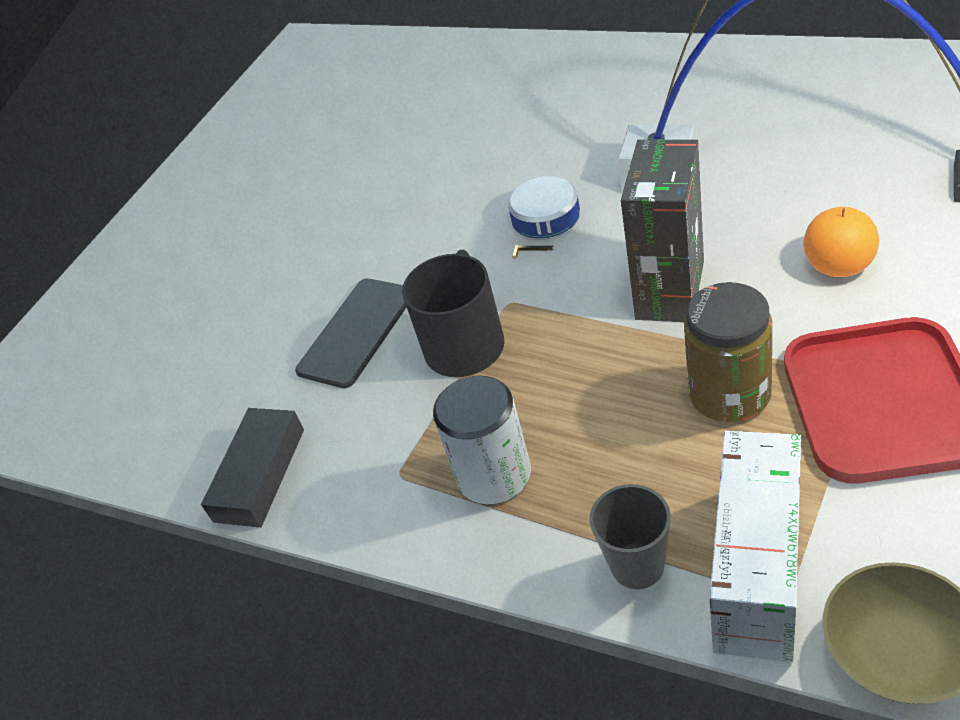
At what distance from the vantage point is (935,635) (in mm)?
792

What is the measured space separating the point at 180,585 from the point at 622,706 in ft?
3.12

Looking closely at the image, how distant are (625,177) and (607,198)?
36mm

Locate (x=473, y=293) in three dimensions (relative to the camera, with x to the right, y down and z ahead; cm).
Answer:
(-0.7, -7.3, 110.9)

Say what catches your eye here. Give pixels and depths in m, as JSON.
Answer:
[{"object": "mug", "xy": [460, 329], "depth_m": 1.034}, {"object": "bowl", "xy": [897, 631], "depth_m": 0.800}]

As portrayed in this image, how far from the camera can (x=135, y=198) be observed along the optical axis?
1452 mm

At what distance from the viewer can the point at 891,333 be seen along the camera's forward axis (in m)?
1.00

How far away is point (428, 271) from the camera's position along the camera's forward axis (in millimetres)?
1084

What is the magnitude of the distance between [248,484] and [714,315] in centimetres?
47.9

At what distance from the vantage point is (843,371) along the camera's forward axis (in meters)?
0.98

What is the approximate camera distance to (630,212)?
982 mm

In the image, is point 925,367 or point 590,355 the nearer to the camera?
point 925,367

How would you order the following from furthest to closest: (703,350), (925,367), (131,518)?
(131,518), (925,367), (703,350)

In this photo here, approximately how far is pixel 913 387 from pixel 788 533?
26.8 centimetres

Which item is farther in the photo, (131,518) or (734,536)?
(131,518)

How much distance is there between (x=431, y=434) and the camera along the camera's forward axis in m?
1.04

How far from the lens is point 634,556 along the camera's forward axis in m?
0.82

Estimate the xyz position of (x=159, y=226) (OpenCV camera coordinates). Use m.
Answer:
(-0.442, -0.184, 1.392)
